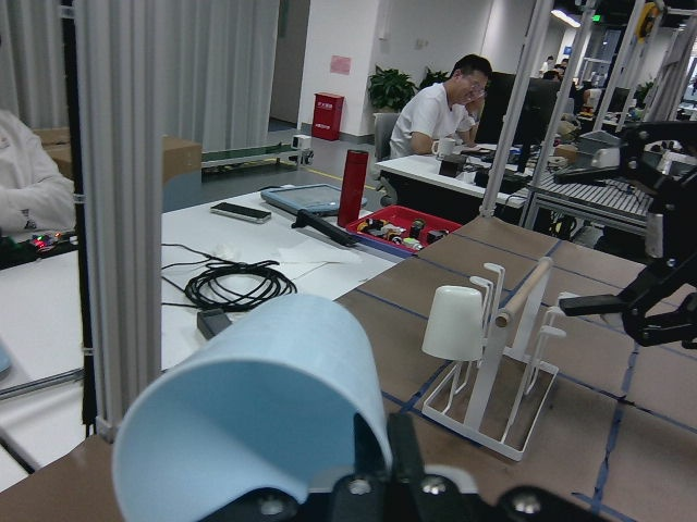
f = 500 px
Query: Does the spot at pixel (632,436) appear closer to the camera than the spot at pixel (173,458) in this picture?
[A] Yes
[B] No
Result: B
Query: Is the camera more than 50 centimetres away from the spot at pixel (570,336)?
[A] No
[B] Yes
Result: B
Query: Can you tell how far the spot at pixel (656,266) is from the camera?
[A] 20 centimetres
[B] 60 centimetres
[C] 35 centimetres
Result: C
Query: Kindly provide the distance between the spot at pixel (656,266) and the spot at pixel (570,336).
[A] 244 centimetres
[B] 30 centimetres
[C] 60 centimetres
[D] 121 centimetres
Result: C
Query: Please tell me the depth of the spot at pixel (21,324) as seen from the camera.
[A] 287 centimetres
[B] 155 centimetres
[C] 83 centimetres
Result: C
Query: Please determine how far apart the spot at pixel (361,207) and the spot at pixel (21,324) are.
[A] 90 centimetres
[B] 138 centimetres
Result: A
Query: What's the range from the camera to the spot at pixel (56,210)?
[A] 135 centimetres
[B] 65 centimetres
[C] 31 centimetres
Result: A
